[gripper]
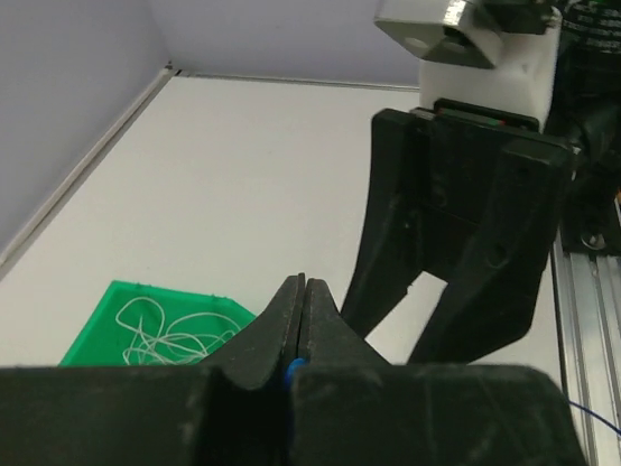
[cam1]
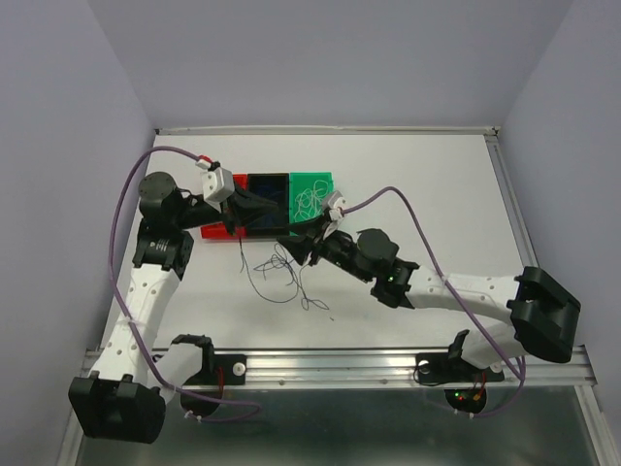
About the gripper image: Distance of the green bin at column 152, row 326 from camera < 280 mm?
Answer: no
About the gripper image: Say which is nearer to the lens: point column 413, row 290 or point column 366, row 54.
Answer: point column 413, row 290
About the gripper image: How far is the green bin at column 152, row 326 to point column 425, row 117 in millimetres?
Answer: 398
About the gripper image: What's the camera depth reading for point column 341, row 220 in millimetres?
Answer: 606
